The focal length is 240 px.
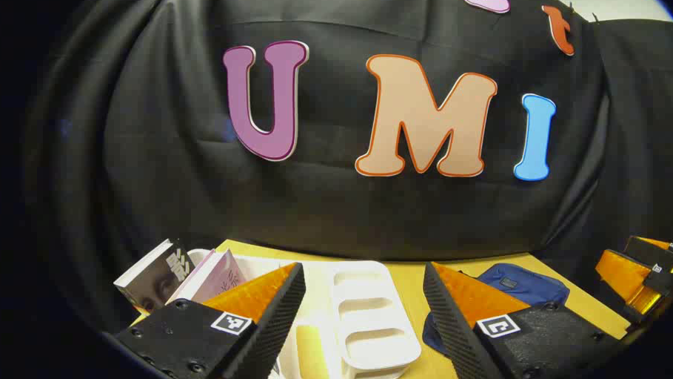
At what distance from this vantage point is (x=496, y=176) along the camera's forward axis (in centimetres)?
53.7

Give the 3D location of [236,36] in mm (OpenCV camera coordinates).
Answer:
(-280, -429, 453)

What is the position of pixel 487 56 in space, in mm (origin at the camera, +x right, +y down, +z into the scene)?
(372, -375, 416)

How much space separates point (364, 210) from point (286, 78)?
0.40 m

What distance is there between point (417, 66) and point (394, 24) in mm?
135

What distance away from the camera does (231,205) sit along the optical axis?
63.5cm

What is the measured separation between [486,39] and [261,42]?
0.57 meters

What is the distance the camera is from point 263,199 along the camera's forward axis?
2.011 feet

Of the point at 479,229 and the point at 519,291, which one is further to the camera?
the point at 479,229

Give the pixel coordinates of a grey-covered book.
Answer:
[155, 276]

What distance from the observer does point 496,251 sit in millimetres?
646

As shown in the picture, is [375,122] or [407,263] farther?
[407,263]

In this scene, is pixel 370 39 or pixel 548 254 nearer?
pixel 370 39

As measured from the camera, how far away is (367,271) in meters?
0.37

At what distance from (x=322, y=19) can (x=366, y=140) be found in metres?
0.35

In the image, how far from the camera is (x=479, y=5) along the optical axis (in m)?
0.35

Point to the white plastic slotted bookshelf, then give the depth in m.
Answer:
[369,324], 0.269 m

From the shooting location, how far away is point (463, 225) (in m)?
0.61

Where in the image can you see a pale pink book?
[221, 274]

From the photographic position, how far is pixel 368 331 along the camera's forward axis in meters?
0.26
